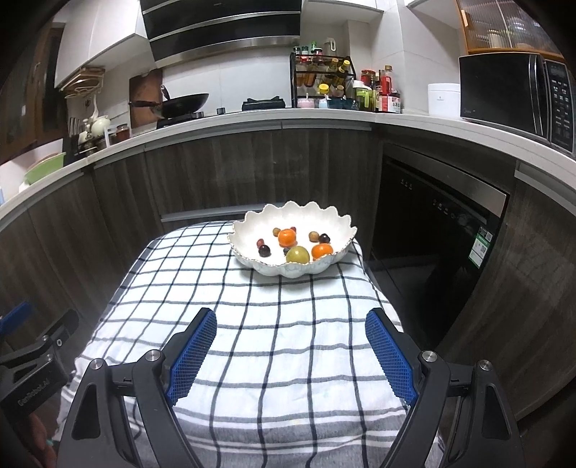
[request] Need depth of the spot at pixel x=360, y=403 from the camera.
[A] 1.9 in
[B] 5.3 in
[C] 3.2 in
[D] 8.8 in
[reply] D
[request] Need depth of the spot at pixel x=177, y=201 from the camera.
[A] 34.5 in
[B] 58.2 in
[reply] A
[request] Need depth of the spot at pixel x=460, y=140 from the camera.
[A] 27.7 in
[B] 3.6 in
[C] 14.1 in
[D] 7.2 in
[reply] C
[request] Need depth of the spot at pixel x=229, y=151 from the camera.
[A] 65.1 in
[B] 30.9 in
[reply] B
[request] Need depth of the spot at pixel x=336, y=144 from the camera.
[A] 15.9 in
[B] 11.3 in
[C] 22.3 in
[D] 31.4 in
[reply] D
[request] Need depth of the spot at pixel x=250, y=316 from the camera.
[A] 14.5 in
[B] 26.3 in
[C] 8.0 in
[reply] A
